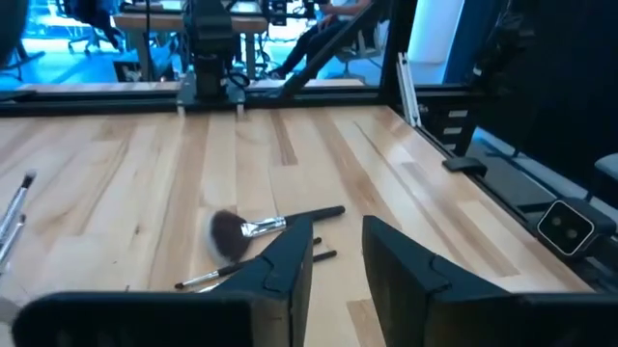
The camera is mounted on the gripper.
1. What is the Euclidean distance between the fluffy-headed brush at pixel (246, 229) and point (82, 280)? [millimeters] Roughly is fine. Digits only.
151
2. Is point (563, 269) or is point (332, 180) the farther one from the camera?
point (332, 180)
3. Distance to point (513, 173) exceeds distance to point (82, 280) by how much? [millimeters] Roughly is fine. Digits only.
1820
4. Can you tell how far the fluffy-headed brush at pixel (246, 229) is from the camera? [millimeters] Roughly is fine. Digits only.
327
